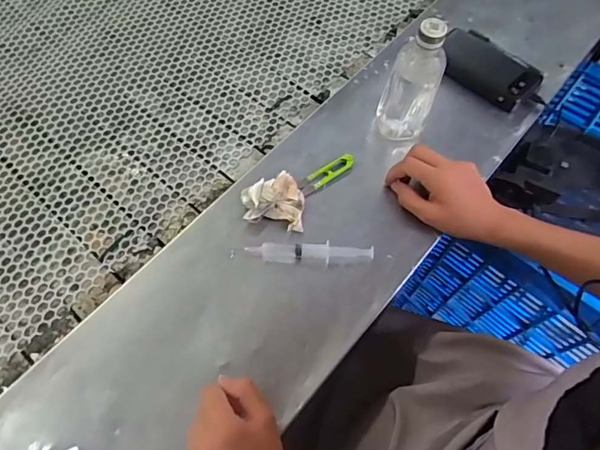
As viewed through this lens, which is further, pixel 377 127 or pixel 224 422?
pixel 377 127

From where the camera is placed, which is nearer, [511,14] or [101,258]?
[101,258]

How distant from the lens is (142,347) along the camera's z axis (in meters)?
0.493

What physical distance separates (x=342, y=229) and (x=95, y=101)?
44.0 centimetres

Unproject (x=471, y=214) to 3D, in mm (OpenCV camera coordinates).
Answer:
(199, -13, 541)

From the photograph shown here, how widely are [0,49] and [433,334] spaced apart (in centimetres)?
83.3

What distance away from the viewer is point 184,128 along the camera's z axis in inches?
26.53

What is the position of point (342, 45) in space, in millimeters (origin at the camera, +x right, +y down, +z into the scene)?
(71, -300, 754)

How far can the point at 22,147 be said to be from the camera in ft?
2.143

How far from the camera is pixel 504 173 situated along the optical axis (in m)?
0.672

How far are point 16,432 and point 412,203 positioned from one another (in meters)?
0.497

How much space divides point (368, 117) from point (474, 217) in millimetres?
206

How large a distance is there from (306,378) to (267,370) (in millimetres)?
43

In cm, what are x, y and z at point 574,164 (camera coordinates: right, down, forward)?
(40.8, -9.1, 69.8)

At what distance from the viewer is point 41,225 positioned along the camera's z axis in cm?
59.4

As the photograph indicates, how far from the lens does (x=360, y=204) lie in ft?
1.970

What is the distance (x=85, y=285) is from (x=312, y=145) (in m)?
0.345

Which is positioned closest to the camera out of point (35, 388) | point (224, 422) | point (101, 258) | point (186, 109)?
point (224, 422)

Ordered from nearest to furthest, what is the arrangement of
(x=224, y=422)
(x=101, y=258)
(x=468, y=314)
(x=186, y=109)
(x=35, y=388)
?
(x=224, y=422) < (x=35, y=388) < (x=101, y=258) < (x=186, y=109) < (x=468, y=314)

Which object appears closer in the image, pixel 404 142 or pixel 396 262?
pixel 396 262

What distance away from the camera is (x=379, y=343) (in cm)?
60.8

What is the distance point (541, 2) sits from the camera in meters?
0.767

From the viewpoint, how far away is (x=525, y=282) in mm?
716
